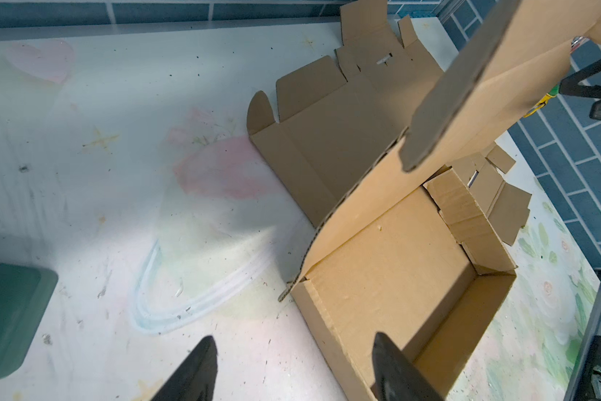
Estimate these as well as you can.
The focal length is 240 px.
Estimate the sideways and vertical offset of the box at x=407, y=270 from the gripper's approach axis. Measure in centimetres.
16.3cm right, 14.1cm down
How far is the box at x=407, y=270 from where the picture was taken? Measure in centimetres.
~33.8cm
